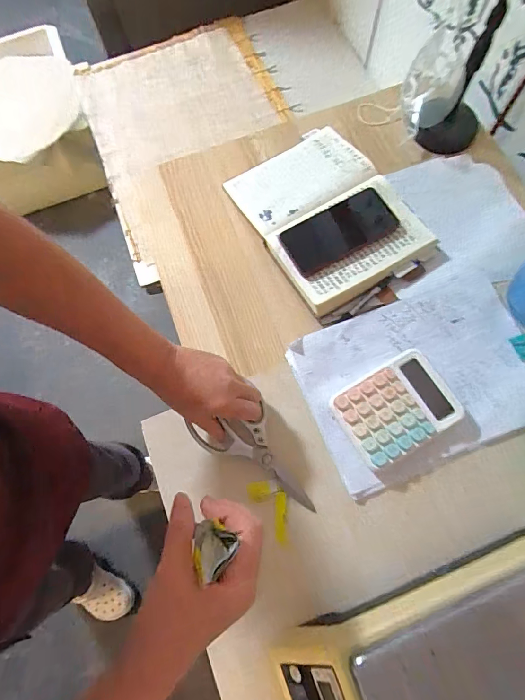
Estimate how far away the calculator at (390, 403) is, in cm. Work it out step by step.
Edge pixels: (351, 439), (442, 379)
Real size ≈ 13.7 cm
Size in the image = √((442 - 351)² + (439 - 379)²) = 109 px
Focal length ≈ 370 px
Distance from the camera = focal length × real size / size in the image = 370 × 13.7 / 109 = 46.5 cm
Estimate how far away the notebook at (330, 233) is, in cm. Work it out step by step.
Edge pixels: (303, 136), (403, 275)
Real size ≈ 26.1 cm
Size in the image = √((403 - 303)² + (275 - 136)²) = 171 px
Distance from the camera = focal length × real size / size in the image = 370 × 26.1 / 171 = 56.5 cm
